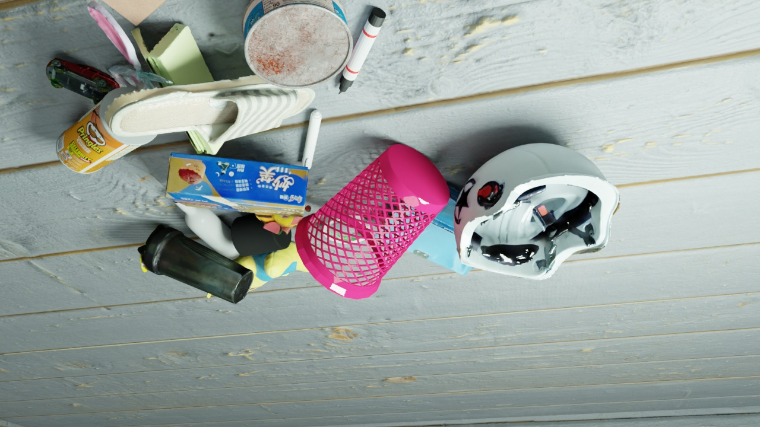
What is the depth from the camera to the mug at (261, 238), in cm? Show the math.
Edges: (230, 235), (291, 235)
Actual span across the line of sight ≈ 11.8 cm
Span in pixels = 291 − 230 = 61 px
Focal length ≈ 540 px
Distance = focal length × actual span / span in pixels = 540 × 11.8 / 61 = 104.5 cm
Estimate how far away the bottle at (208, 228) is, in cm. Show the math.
Edges: (177, 203), (236, 258)
Actual span across the line of sight ≈ 15.6 cm
Span in pixels = √((236 − 177)² + (258 − 203)²) = 81 px
Distance = focal length × actual span / span in pixels = 540 × 15.6 / 81 = 104.0 cm
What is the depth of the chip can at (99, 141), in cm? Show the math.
Edges: (133, 89), (65, 165)
Actual span across the line of sight ≈ 14.4 cm
Span in pixels = √((133 − 65)² + (165 − 89)²) = 102 px
Distance = focal length × actual span / span in pixels = 540 × 14.4 / 102 = 76.2 cm
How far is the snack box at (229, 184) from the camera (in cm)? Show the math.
Edges: (167, 178), (305, 193)
Actual span across the line of sight ≈ 22.5 cm
Span in pixels = √((305 − 167)² + (193 − 178)²) = 139 px
Distance = focal length × actual span / span in pixels = 540 × 22.5 / 139 = 87.4 cm
